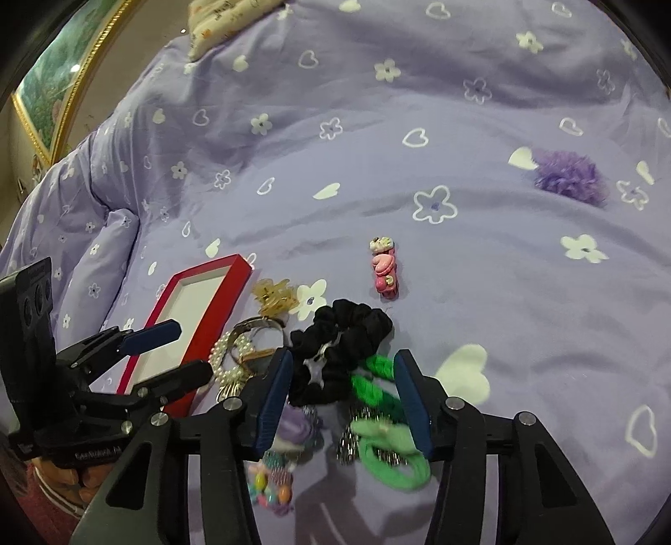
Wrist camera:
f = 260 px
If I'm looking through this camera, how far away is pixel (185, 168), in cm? The depth is 45.7 centimetres.
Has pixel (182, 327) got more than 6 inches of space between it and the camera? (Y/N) Y
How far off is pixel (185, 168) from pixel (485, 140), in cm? Just about 57.5 centimetres.
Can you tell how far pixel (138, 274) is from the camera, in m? About 0.533 metres from the camera.
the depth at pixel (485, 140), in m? About 0.241 metres from the camera.
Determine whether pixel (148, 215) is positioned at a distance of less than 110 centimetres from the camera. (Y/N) Y
